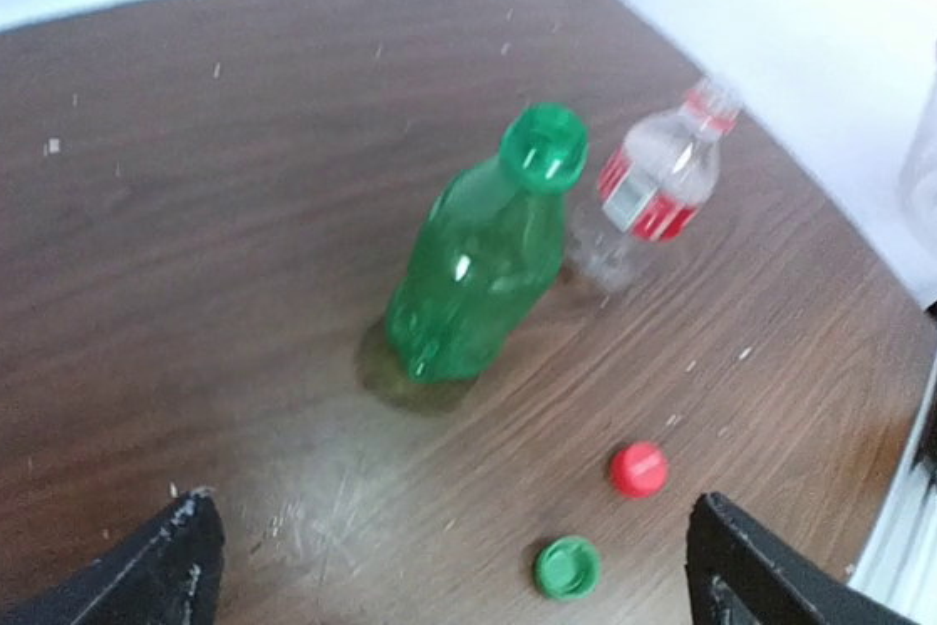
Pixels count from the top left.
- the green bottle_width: 5.7 centimeters.
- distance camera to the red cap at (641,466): 28.1 centimeters.
